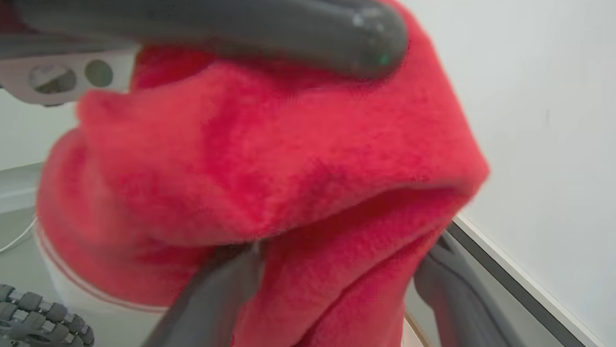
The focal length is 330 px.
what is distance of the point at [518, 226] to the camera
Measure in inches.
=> 25.1 in
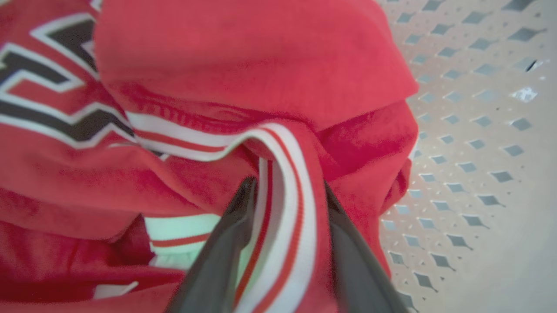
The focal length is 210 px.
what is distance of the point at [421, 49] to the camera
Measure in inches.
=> 4.3 in
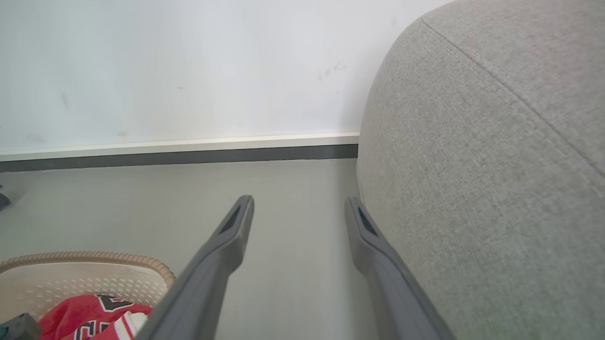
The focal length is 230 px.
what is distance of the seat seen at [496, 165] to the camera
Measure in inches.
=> 4.2 in
